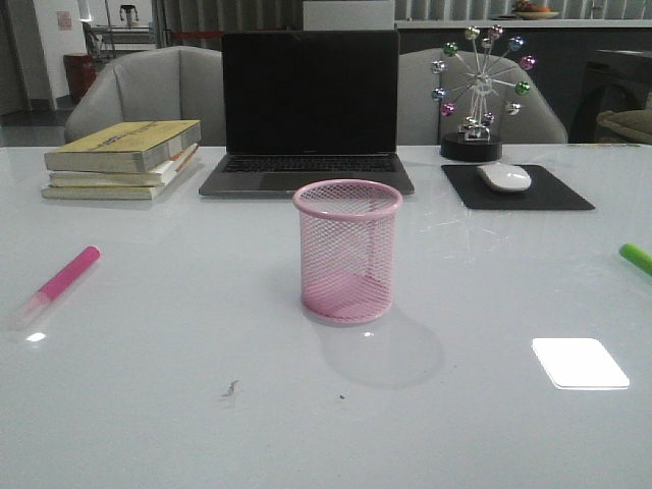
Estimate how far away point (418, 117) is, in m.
1.124
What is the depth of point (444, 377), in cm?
35.6
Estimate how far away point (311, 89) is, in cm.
86.4
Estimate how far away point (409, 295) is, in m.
0.455
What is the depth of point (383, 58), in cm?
85.3
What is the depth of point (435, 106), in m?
1.137
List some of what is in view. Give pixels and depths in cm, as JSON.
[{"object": "pink highlighter pen", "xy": [90, 256], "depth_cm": 50.5}, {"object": "middle cream book", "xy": [162, 173], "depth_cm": 70.4}, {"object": "pink mesh pen holder", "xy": [347, 226], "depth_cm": 38.0}, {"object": "olive cushion seat", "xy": [640, 120], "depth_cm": 155.0}, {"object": "dark grey laptop", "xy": [301, 109], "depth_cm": 87.3}, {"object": "ferris wheel desk toy", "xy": [474, 142], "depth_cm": 85.7}]
